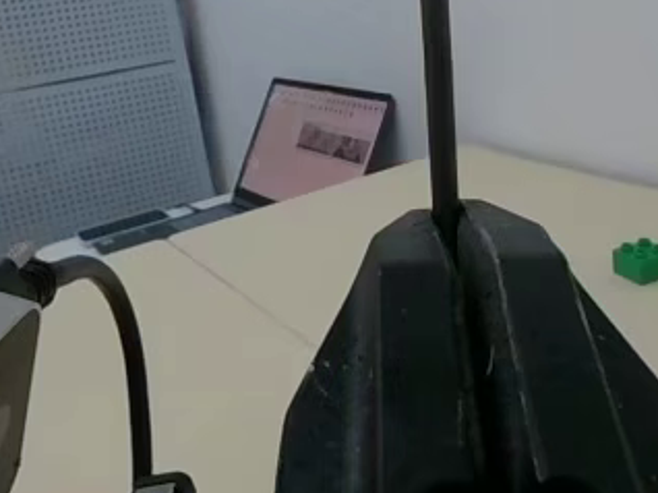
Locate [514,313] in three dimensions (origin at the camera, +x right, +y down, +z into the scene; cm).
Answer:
(1.6, 0.6, 7.1)

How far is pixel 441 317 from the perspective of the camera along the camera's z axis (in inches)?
2.78

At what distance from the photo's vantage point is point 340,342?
0.239 feet

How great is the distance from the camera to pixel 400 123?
1.108 m

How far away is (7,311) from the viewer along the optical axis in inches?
5.24

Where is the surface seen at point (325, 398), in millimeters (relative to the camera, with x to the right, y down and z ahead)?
(0, 12, 68)

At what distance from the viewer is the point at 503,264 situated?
76mm

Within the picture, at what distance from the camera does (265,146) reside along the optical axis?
135.1 centimetres

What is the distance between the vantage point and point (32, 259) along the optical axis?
159 mm

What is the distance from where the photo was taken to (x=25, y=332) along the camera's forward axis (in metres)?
0.138

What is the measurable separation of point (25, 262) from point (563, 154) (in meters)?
0.768

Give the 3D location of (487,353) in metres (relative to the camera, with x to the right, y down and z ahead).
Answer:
(0.014, 0.009, 0.072)

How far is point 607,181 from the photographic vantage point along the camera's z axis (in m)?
0.786

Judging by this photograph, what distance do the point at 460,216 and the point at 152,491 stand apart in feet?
0.410

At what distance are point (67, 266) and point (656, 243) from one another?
55.6 cm
